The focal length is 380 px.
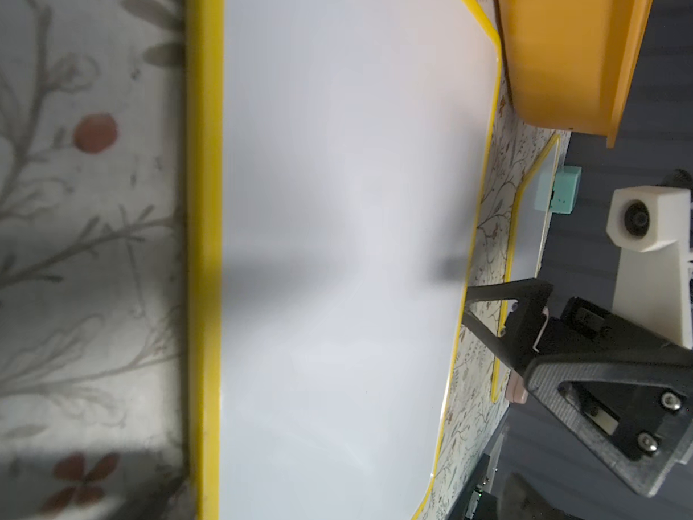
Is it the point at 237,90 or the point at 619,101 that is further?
the point at 619,101

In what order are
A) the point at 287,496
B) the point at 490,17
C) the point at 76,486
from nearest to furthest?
the point at 76,486 → the point at 287,496 → the point at 490,17

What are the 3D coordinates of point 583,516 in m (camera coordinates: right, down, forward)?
(0.461, 0.468, 0.728)

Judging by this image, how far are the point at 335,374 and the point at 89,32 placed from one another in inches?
4.66

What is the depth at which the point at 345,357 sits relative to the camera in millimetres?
150

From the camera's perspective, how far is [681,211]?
0.653ft

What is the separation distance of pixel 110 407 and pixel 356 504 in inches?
6.08

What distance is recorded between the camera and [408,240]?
0.588 feet

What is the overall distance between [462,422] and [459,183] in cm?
27.3

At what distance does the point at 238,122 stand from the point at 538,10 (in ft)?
0.62

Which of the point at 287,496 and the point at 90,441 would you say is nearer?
the point at 90,441

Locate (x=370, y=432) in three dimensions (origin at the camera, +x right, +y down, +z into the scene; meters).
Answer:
(0.012, 0.081, 0.188)

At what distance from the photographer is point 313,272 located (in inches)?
4.87

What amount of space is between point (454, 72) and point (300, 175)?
0.387ft

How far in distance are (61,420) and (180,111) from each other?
0.200 ft

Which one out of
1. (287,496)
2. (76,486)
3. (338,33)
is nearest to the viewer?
(76,486)

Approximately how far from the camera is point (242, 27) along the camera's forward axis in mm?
85

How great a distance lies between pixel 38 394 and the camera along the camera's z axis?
0.221ft

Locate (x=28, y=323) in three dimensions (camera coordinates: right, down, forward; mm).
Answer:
(-54, 10, 64)

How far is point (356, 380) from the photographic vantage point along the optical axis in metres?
0.16

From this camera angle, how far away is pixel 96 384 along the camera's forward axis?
0.249 feet

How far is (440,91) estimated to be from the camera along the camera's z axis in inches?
6.96
